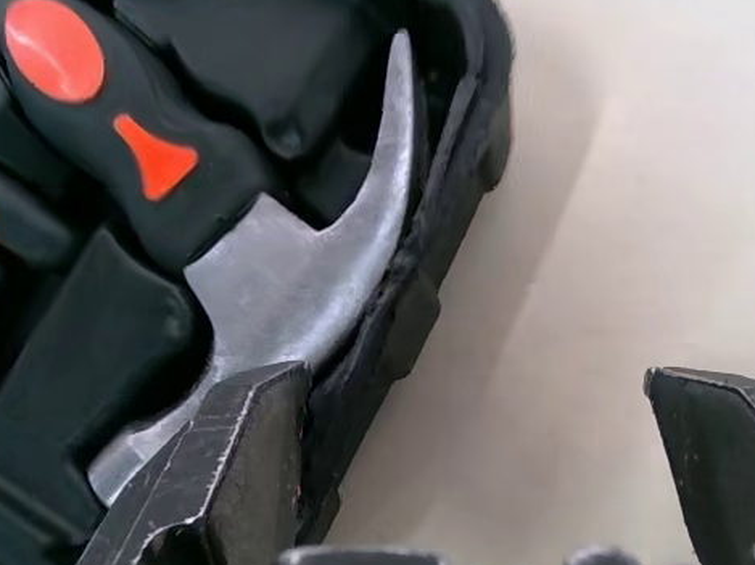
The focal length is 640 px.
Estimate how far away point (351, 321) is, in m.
0.11
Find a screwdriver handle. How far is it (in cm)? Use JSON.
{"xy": [99, 95], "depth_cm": 13.1}
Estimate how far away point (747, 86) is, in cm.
13.2
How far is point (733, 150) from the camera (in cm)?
12.9
